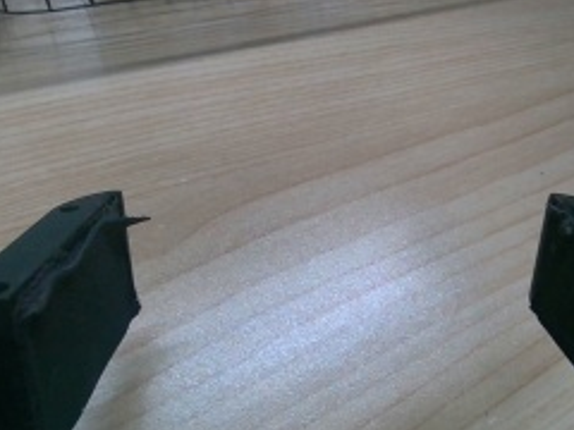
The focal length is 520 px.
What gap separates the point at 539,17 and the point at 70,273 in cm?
22.3

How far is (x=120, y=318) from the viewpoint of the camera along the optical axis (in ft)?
0.322

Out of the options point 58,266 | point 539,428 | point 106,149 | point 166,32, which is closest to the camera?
point 58,266

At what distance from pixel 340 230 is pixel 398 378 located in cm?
4.3

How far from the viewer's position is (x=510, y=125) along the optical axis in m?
0.180

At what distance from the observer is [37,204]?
136mm

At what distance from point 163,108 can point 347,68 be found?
67 mm

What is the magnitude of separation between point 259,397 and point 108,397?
0.107 feet

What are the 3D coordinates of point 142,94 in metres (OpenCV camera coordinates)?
(-0.045, -0.037, 0.163)

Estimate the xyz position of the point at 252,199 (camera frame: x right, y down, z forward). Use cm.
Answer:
(-1.0, -0.4, 14.6)

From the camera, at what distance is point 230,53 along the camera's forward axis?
0.180 m

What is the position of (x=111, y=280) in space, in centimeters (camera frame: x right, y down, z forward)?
(-3.1, 1.2, 9.3)

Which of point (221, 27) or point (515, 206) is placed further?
point (221, 27)

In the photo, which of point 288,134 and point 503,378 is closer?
point 503,378

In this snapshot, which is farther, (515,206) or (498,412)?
(515,206)

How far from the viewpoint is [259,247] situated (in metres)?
0.138

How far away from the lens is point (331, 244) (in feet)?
0.464

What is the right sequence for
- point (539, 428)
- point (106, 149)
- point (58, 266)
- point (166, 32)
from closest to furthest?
point (58, 266), point (539, 428), point (106, 149), point (166, 32)

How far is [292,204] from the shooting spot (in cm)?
14.8

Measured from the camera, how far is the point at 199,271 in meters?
0.132

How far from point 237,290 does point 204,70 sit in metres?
0.080

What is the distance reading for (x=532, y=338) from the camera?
0.134 meters
